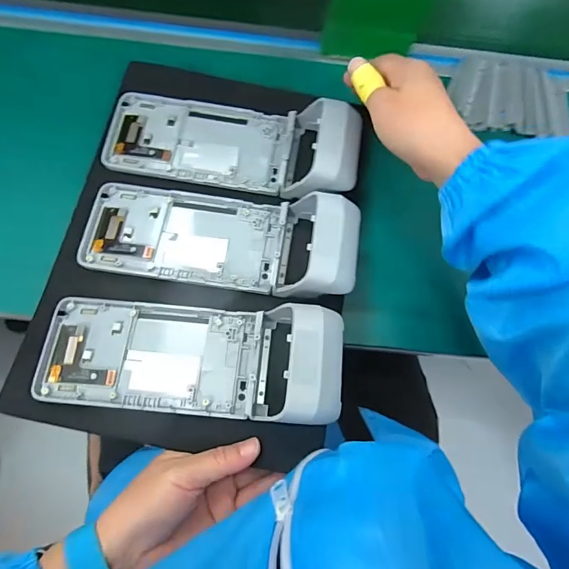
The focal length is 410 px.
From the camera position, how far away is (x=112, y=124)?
0.387m

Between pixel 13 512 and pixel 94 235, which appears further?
pixel 13 512

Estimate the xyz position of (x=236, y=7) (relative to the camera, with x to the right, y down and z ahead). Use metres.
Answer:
(-0.075, -0.432, 0.645)

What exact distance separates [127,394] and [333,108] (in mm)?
283

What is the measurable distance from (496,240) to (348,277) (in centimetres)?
10.2

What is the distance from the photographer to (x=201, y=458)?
0.283 metres

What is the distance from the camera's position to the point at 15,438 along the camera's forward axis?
1009mm

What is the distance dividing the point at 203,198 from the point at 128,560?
0.896 ft

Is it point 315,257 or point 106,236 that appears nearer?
point 315,257

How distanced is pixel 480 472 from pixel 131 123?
54.7 cm

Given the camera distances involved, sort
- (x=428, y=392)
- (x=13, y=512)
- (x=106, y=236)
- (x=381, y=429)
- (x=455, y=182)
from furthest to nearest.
(x=13, y=512) > (x=428, y=392) > (x=381, y=429) > (x=106, y=236) > (x=455, y=182)

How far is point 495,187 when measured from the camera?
0.254 m

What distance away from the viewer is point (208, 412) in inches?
11.85

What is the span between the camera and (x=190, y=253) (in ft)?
1.149

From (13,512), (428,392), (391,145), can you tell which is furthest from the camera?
(13,512)

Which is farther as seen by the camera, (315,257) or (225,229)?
(225,229)

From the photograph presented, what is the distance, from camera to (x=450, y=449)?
20.68 inches

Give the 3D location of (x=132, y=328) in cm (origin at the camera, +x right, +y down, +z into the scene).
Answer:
(-12.0, 3.5, 32.7)

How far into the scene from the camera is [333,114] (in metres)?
0.349

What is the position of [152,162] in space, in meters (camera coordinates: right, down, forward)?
(-0.120, -0.111, 0.377)

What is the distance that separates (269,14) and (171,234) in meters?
0.485

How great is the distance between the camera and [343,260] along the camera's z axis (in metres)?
0.308
